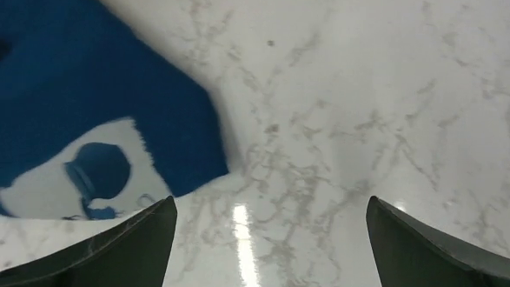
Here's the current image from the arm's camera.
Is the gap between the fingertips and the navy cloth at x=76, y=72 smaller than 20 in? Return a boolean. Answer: true
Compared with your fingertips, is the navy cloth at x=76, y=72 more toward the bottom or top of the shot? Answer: top
